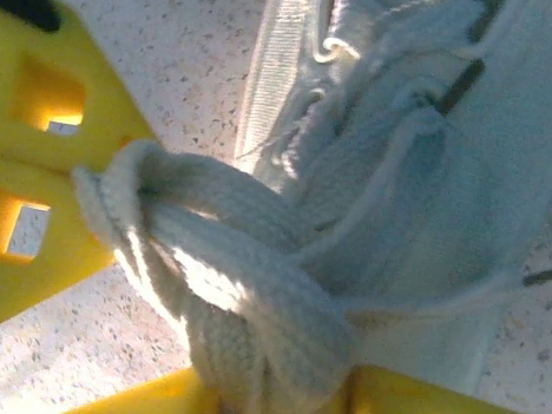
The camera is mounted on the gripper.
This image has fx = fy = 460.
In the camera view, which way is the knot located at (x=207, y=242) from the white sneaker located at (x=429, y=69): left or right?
left
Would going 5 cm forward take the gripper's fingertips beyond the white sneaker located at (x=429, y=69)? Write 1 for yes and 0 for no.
1
